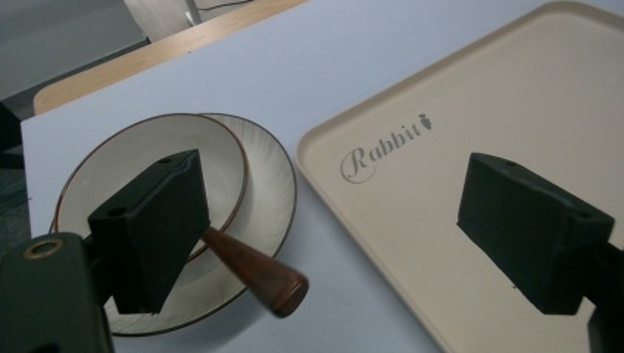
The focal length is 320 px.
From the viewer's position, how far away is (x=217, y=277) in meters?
0.188

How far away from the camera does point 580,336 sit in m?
0.186

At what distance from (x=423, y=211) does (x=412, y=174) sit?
0.034 m

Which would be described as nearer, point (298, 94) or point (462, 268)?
point (462, 268)

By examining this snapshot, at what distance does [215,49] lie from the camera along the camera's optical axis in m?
0.399

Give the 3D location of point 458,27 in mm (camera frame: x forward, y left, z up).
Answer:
(376, -173, 177)

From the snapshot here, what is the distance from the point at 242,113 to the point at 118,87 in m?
0.168

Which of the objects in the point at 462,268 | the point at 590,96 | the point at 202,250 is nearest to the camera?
the point at 202,250

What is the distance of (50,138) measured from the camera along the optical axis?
0.332m

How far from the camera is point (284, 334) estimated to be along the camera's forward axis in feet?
0.662

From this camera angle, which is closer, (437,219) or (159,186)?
(159,186)

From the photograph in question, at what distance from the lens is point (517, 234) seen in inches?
3.19

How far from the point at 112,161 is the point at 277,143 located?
0.382 feet

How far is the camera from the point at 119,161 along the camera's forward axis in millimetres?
222

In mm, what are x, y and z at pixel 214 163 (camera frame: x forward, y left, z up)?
(231, 71, 9)

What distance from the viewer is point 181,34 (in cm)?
46.5

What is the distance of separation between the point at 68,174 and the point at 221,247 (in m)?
0.252

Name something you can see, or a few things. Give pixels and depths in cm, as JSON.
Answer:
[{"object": "small cream plate", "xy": [133, 158], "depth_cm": 22.6}, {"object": "larger ribbed plate", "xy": [268, 183], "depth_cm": 25.9}]
